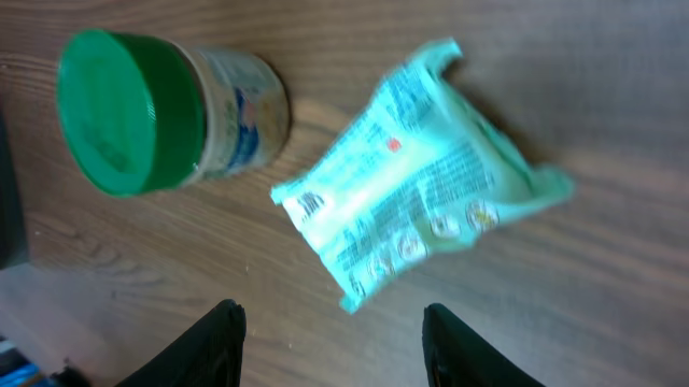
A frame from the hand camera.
If rows were numbered upward starting from the bottom edge, which of the teal packet at [422, 178] or the round green cap at [130, 105] would be in a lower-numbered row?
Answer: the teal packet
From the camera's view, which of the two is not the leftmost: the teal packet at [422, 178] or the jar at [173, 111]?
Answer: the teal packet
Cropping steadily from the left border, which object starts losing pixels first: the jar at [173, 111] or the teal packet at [422, 178]?
Answer: the jar
